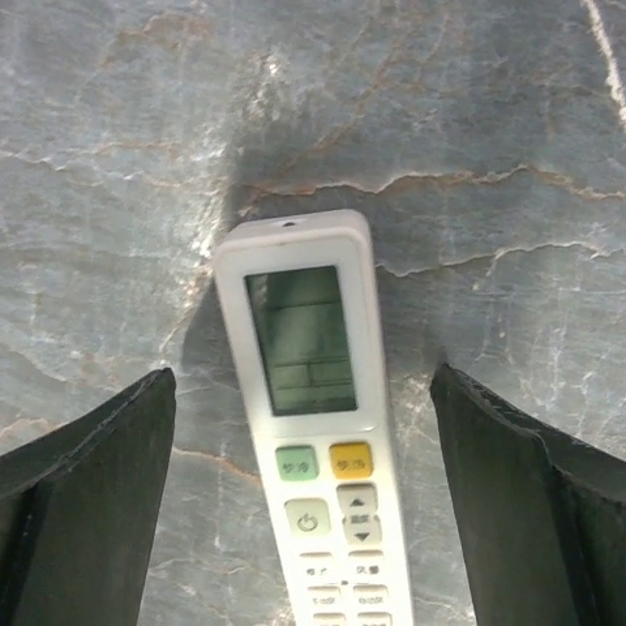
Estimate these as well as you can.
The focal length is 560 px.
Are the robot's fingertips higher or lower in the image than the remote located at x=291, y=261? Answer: The robot's fingertips are lower in the image.
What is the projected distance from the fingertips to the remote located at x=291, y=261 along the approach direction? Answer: That'd be 0.006 m.
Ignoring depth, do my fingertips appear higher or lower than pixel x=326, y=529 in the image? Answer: The fingertips are higher in the image.
